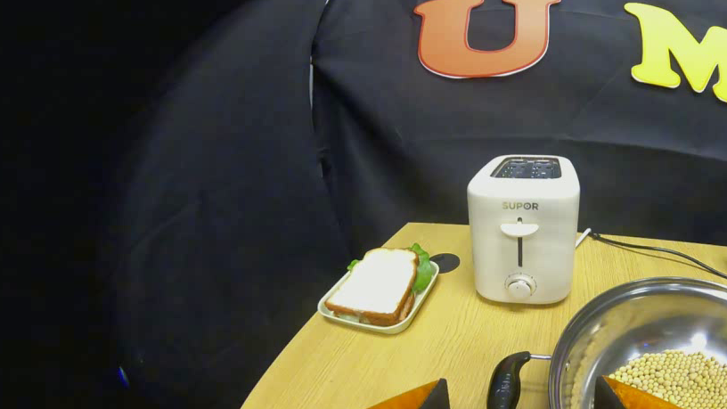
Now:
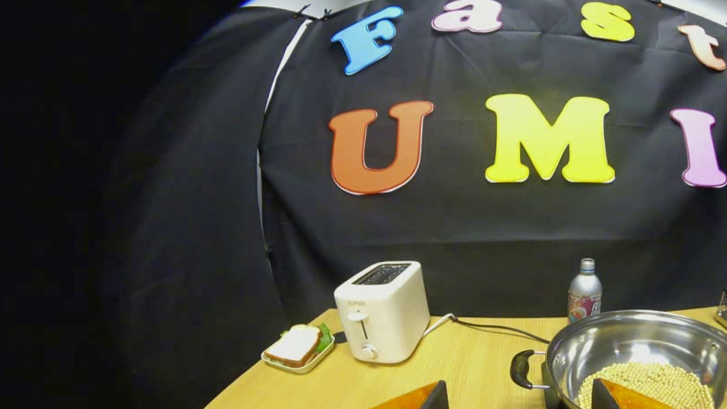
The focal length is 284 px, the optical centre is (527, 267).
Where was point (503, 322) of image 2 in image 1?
[658, 243]
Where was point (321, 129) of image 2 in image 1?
[402, 15]
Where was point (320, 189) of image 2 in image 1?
[399, 75]
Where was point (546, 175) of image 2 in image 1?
[698, 88]
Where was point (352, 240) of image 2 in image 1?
[446, 132]
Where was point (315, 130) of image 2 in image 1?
[394, 17]
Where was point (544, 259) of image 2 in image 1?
[690, 177]
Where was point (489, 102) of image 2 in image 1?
[628, 7]
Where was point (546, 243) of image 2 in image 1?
[693, 161]
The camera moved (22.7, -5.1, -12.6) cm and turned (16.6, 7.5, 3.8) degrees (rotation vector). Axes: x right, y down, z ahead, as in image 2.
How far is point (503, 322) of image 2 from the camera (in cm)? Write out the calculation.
Match in image 1: (658, 243)
Lens distortion: too large to triangulate
Depth by eye ≈ 61.6 cm
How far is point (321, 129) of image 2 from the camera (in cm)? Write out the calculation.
Match in image 1: (402, 15)
Lens distortion: too large to triangulate
Depth by eye ≈ 55.2 cm
